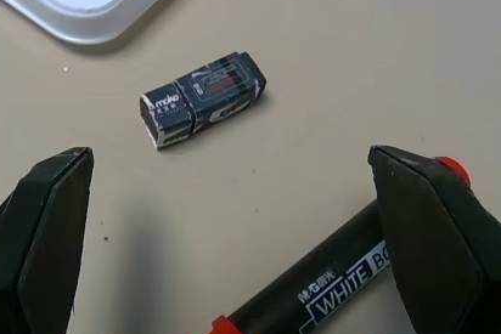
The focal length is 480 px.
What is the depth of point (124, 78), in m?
0.178
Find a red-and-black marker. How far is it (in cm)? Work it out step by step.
Location: (297, 301)
Opposite edges: (282, 274), (319, 323)
Size in pixels = sqrt((319 - 282)^2 + (323 - 274)^2) = 61 px
Physical size ≈ 1.7 cm
Distance from the camera = focal length * physical size / size in pixels = 480 * 1.7 / 61 = 13.4 cm
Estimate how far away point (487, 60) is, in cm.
18.9
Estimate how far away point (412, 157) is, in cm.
11.0
